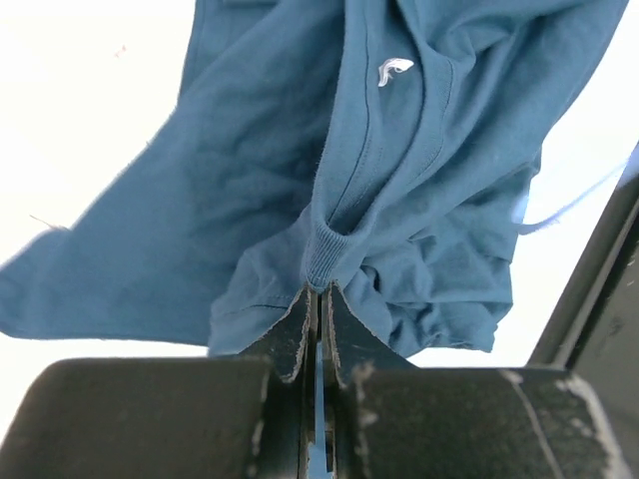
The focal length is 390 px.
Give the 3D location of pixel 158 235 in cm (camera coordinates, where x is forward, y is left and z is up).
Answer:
(24.9, 10.7, 0.4)

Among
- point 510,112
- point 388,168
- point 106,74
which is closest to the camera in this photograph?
point 388,168

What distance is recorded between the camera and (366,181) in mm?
182

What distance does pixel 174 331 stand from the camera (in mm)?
269

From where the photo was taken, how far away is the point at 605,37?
24.5 centimetres

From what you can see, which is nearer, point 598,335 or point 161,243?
point 161,243

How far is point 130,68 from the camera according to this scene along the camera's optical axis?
0.268 m

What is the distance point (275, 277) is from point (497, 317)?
15.8 centimetres

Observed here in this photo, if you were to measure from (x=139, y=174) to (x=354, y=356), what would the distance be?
0.218 meters

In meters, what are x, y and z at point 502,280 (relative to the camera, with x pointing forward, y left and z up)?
(0.266, -0.121, -0.027)

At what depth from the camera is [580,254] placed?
0.290 m

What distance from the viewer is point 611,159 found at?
0.289 metres

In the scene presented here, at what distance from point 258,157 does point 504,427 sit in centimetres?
24.8

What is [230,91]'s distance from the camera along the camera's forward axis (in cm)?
24.9

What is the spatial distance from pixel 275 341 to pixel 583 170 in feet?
0.968

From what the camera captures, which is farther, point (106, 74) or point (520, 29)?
point (106, 74)

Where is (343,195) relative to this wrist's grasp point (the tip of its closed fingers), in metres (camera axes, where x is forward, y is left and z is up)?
(0.015, -0.009, 0.038)

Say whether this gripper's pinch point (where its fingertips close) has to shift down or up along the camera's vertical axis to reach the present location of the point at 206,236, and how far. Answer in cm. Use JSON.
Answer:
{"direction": "up", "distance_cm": 2.2}

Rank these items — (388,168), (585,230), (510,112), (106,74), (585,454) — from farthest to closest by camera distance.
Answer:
1. (585,230)
2. (106,74)
3. (510,112)
4. (388,168)
5. (585,454)

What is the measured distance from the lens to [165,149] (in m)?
0.246

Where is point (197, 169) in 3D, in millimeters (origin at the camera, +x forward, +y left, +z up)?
(247, 81, 45)

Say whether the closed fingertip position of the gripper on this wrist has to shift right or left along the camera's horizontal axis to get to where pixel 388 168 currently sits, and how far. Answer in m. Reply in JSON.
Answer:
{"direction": "right", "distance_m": 0.034}

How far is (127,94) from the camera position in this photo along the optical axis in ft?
0.882

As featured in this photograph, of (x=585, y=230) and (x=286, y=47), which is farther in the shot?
(x=585, y=230)

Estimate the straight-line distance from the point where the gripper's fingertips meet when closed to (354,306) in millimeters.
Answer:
82

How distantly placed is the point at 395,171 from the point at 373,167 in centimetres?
2.1

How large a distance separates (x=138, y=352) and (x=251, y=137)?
16.9cm
